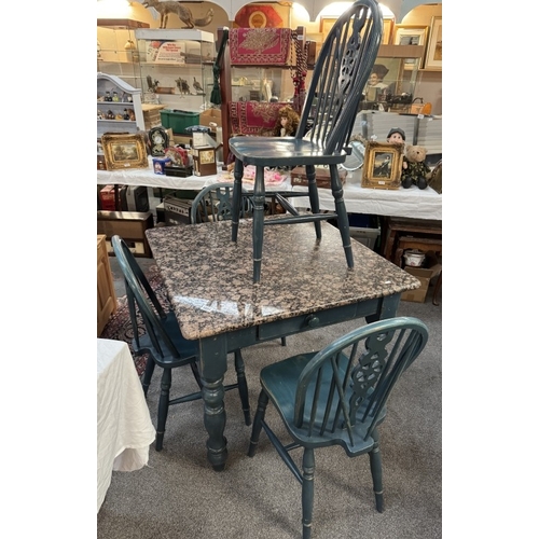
### Tell me how far into the scene the storage crate at <179, 120> sits, measured from the camera. Give it in centimetres.
302

### depth of the red patterned textile at <260, 45>
Give it in centimetres.
259

### Does the cardboard box at <319, 177> lie beyond 560 centimeters of the camera? Yes or no?
no

### Which one is less deep in the scene, the spot at <399, 361> or the teddy bear at <415, 167>?
spot at <399, 361>

